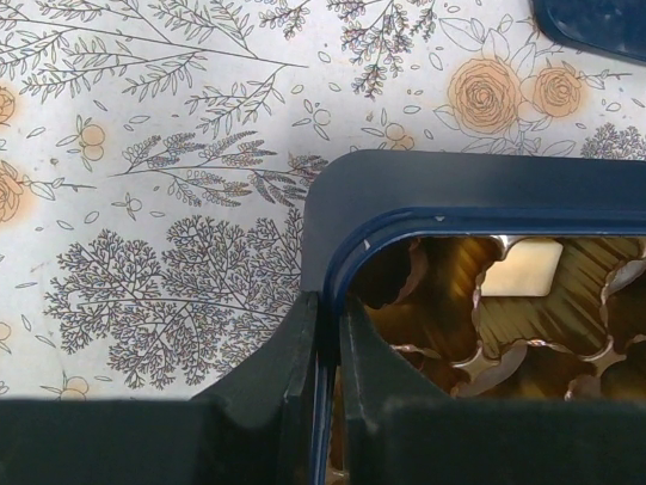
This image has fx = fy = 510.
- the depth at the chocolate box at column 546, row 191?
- 5.5 inches
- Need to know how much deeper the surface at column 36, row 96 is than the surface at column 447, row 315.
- 2.8 inches
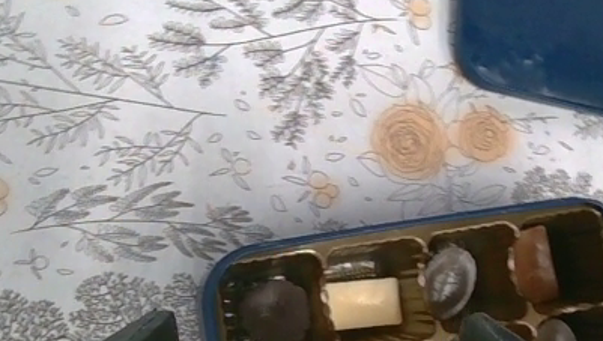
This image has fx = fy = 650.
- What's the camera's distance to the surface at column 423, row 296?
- 10.7 inches
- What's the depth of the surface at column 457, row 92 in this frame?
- 13.2 inches
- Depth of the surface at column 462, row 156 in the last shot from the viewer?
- 12.9 inches
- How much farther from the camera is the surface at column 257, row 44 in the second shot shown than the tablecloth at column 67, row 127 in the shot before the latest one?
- 3.3 inches
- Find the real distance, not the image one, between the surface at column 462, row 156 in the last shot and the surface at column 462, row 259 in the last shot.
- 2.4 inches
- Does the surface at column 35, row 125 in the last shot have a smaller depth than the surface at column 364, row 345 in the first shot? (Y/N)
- N
